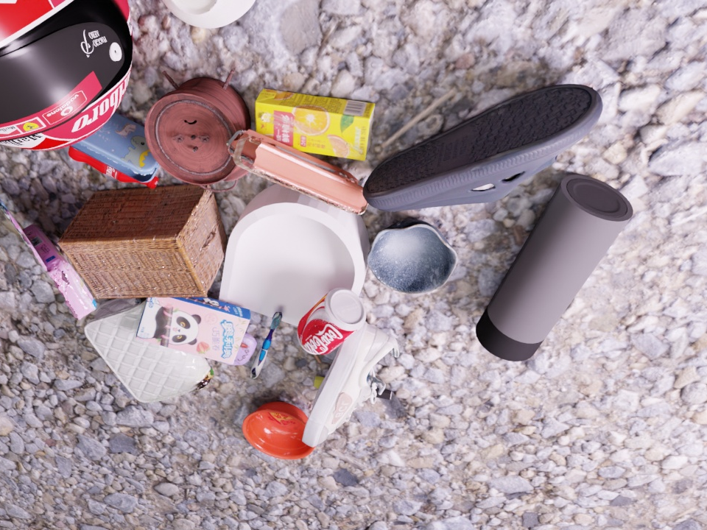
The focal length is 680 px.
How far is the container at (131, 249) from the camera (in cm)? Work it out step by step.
Edge pixels: (57, 242), (225, 242)
Physical size across the line of sight ≈ 22.8 cm
Size in the image = 225 - 57 = 168 px
Depth = focal length × physical size / size in the image = 680 × 22.8 / 168 = 92.3 cm
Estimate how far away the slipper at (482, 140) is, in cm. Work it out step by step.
Edge pixels: (374, 206), (600, 96)
Physical size across the line of sight ≈ 27.5 cm
Size in the image = √((600 - 374)² + (206 - 96)²) = 251 px
Depth = focal length × physical size / size in the image = 680 × 27.5 / 251 = 74.5 cm
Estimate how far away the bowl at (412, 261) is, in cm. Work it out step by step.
Edge pixels: (367, 259), (457, 259)
Physical size across the line of sight ≈ 11.4 cm
Size in the image = 457 - 367 = 90 px
Depth = focal length × physical size / size in the image = 680 × 11.4 / 90 = 86.1 cm
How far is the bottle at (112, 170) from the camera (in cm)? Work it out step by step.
Edge pixels: (68, 154), (157, 185)
Physical size across the line of sight ≈ 12.4 cm
Size in the image = √((157 - 68)² + (185 - 154)²) = 94 px
Depth = focal length × physical size / size in the image = 680 × 12.4 / 94 = 89.7 cm
